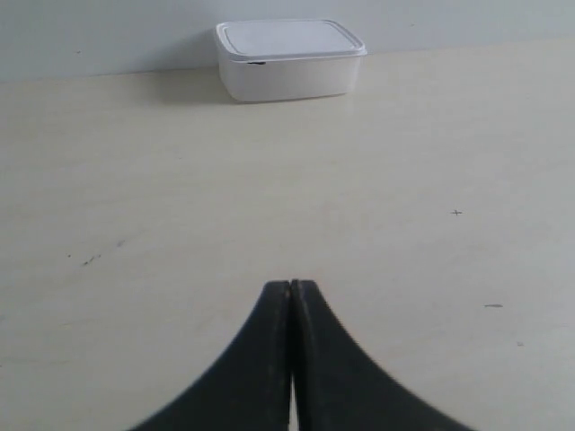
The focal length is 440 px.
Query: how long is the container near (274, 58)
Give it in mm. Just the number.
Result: 184
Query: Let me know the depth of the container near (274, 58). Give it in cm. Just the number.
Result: 53.1
